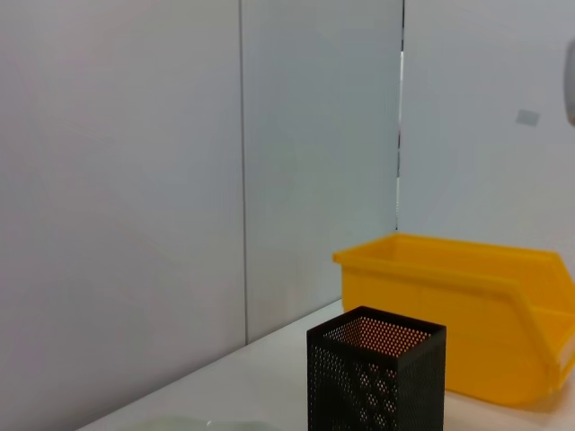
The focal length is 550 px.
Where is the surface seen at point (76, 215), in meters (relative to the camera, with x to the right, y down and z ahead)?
(-0.169, -0.002, 0.456)

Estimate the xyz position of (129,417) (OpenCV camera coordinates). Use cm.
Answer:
(-13.3, 17.6, 48.4)

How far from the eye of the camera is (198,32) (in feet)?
1.771

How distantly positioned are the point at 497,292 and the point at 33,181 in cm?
38.2

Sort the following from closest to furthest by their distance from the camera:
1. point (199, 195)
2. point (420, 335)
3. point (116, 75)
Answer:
1. point (420, 335)
2. point (116, 75)
3. point (199, 195)

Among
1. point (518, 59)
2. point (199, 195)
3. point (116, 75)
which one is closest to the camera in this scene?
point (116, 75)

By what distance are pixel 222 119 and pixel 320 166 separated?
0.638 feet

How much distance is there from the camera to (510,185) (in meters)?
0.833

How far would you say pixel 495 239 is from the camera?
0.857 m

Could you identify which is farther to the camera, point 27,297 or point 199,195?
point 199,195

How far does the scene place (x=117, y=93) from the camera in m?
0.475

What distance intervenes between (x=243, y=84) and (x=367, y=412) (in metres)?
0.374

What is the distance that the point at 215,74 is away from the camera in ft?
1.846

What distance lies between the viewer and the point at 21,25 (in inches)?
15.96

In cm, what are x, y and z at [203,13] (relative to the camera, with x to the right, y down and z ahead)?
(-7.7, -20.1, 54.3)

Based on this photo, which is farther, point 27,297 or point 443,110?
point 443,110

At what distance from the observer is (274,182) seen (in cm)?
65.5

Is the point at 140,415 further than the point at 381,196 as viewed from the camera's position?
No

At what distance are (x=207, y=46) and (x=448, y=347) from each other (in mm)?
372

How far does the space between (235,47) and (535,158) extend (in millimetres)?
487

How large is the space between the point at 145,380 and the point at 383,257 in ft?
0.945

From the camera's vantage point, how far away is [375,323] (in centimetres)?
42.1

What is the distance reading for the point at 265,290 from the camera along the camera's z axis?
661 millimetres
